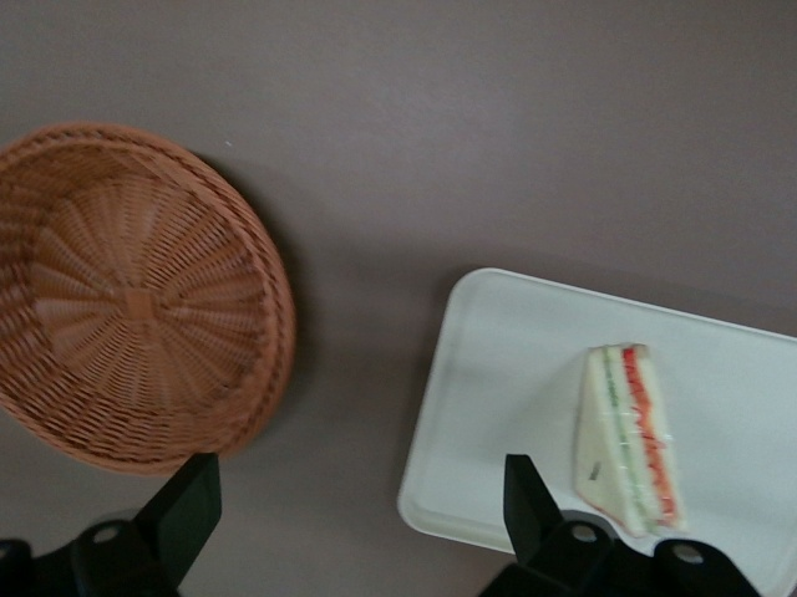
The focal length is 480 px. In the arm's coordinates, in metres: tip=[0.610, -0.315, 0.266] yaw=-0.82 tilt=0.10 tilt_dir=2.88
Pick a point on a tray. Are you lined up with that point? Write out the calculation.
Tray: at (518, 332)
Going straight down, the gripper lands at: (411, 299)
Gap right in the picture: about 0.092 m
Gap up in the picture: about -0.030 m
Picture right, in the arm's axes = (cos(yaw), sin(yaw)) = (cos(-0.82), sin(-0.82)) = (0.682, -0.731)
Picture up, in the arm's axes = (-sin(yaw), cos(yaw)) = (0.731, 0.682)
Move = gap right * picture right + gap up * picture up = 0.092 * (0.682, -0.731) + (-0.030) * (0.731, 0.682) = (0.041, -0.088) m
New position = tip + move = (0.610, -0.315) + (0.041, -0.088) = (0.651, -0.403) m
Length of the move = sqrt(0.041^2 + (-0.088)^2) = 0.097 m
Lined up (within 0.02 m)? 0.097 >= 0.02, so no
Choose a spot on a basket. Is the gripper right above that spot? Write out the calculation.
Basket: at (147, 336)
Going straight down, the gripper lands at: (411, 299)
Gap right in the picture: about -0.237 m
Gap up in the picture: about -0.032 m
Picture right, in the arm's axes = (cos(yaw), sin(yaw)) = (cos(-0.82), sin(-0.82)) = (0.682, -0.731)
Picture up, in the arm's axes = (-sin(yaw), cos(yaw)) = (0.731, 0.682)
Move = gap right * picture right + gap up * picture up = -0.237 * (0.682, -0.731) + (-0.032) * (0.731, 0.682) = (-0.185, 0.151) m
New position = tip + move = (0.610, -0.315) + (-0.185, 0.151) = (0.425, -0.164) m
Length of the move = sqrt((-0.185)^2 + 0.151^2) = 0.239 m
Lined up (within 0.02 m)? 0.239 >= 0.02, so no
